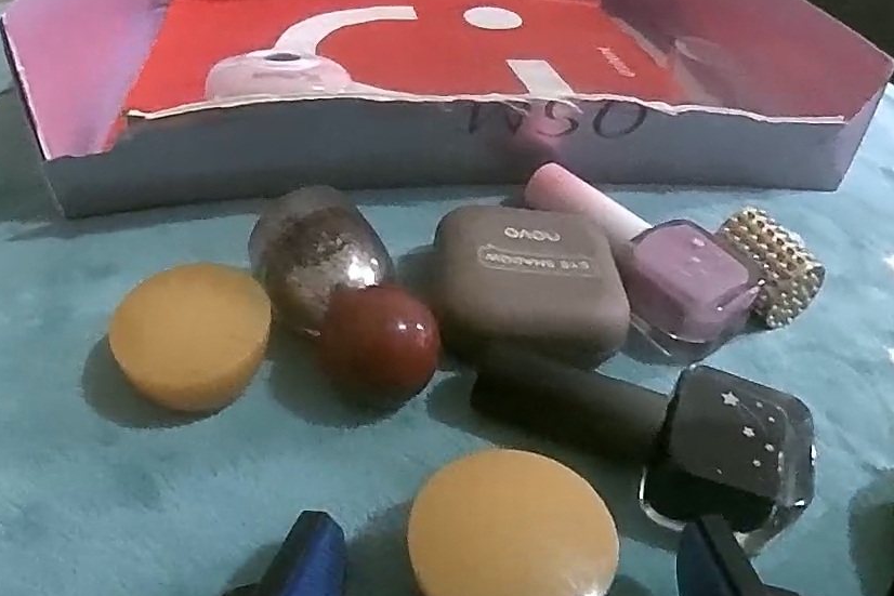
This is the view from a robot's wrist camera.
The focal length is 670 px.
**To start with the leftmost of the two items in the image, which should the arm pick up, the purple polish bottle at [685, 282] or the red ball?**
the red ball

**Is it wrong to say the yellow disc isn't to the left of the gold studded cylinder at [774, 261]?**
yes

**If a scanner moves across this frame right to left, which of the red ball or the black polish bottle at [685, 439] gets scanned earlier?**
the black polish bottle

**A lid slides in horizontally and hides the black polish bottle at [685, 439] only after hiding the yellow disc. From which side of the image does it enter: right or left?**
left

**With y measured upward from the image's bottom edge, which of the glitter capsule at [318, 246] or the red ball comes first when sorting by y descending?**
the glitter capsule

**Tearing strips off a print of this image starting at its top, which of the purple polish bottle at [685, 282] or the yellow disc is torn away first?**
the purple polish bottle

